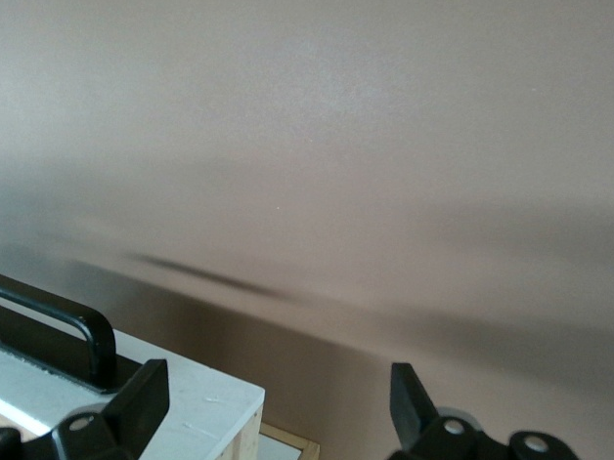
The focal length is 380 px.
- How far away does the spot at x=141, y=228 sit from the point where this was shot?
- Close to 14.8 in.
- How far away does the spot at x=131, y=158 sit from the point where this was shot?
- Close to 14.4 in.
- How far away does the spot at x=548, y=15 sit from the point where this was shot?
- Close to 8.8 in.
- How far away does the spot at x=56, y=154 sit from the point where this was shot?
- Close to 15.9 in.
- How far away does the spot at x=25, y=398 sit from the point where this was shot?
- Close to 7.5 in.
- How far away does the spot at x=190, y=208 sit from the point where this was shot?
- Close to 13.7 in.
